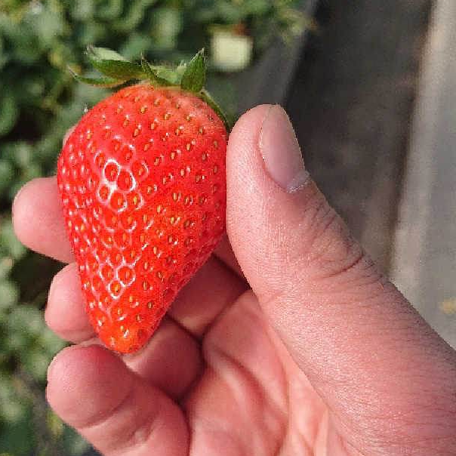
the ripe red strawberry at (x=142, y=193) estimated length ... 5cm
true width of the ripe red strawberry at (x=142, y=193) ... 3cm
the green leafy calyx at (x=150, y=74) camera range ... 17cm
